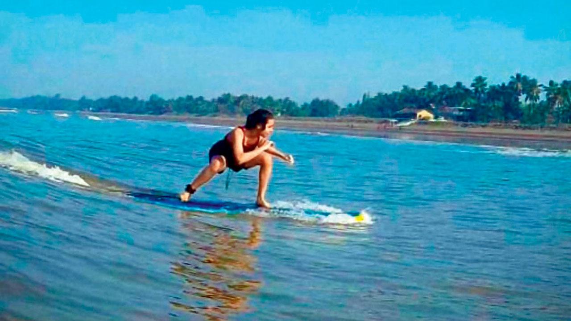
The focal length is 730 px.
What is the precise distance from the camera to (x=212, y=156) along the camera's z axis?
8.31m

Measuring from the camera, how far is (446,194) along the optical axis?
12.5 m

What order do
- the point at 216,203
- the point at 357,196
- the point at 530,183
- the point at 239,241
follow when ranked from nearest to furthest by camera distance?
the point at 239,241 < the point at 216,203 < the point at 357,196 < the point at 530,183

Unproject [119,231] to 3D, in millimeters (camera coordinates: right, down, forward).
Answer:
(-1277, 548, 5656)

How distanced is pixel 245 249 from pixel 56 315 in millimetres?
2628

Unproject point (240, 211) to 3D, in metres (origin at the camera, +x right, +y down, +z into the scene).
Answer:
(-0.49, 0.56, 8.02)

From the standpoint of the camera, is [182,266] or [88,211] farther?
[88,211]

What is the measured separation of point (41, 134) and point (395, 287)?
1990cm

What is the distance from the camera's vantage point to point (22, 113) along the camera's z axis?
67.4 meters

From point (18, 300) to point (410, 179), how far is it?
12.8 metres

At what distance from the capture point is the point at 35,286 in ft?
11.4

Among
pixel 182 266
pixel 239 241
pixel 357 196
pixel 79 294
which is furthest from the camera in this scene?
pixel 357 196

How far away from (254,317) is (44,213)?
2.81 m

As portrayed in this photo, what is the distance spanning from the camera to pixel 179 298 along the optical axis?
3797mm

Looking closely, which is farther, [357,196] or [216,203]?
[357,196]

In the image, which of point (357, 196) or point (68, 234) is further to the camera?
point (357, 196)

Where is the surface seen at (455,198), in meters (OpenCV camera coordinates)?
(2.74, 0.61, 11.80)

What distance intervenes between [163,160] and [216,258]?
12162 mm

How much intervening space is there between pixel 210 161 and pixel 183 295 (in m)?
4.47

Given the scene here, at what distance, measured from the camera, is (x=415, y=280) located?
16.7ft

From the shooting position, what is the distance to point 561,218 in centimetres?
939

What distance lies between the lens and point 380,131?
70.2m

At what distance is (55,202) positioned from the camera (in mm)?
6625
